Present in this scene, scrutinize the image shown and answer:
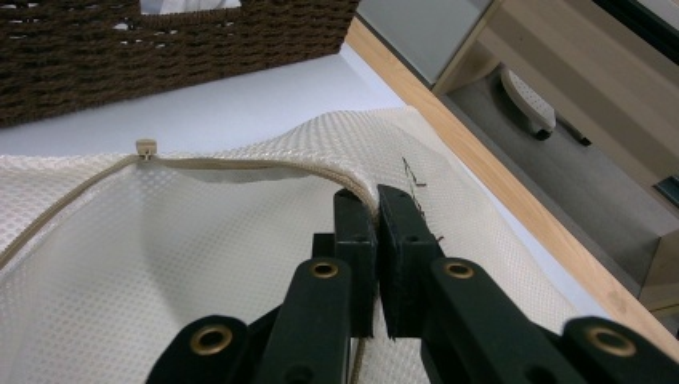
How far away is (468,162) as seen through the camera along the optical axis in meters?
0.42

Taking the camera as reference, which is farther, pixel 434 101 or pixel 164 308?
pixel 434 101

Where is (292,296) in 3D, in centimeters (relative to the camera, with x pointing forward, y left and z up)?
(6.3, 0.8, -1.9)

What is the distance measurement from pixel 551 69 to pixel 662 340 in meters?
1.07

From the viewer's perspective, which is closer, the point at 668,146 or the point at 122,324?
the point at 122,324

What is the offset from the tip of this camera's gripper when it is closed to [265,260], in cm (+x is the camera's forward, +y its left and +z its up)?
(11.8, 5.8, -3.9)

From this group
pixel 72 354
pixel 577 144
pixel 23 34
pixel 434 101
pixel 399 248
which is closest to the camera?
pixel 399 248

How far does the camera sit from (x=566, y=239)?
16.15 inches

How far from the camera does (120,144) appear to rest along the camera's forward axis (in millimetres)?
259

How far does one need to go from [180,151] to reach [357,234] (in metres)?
0.23

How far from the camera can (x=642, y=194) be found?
170.7 centimetres

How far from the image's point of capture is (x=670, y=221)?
1653mm

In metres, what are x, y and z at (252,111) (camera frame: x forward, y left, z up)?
(0.323, 0.080, 0.075)

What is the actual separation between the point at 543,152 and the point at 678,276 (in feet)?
2.17

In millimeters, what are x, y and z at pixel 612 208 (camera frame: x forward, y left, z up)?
(1544, -1224, -77)

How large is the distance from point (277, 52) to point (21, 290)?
277 mm

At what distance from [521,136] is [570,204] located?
36.8 cm

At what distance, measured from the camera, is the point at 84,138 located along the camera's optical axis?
0.826 feet

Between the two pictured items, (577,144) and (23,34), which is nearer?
(23,34)

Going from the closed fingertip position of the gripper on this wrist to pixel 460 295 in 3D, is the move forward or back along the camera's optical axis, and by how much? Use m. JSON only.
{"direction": "back", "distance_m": 0.050}

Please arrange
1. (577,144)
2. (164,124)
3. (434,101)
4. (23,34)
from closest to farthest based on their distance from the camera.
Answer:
(23,34) < (164,124) < (434,101) < (577,144)

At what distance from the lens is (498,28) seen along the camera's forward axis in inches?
49.32

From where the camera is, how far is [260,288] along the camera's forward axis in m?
0.22

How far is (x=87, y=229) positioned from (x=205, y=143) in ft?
0.39

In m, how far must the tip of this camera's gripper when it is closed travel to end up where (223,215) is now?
0.14

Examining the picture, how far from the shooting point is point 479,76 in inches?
67.24

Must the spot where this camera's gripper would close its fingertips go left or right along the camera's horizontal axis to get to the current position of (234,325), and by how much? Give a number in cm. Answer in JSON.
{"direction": "left", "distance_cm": 2.6}
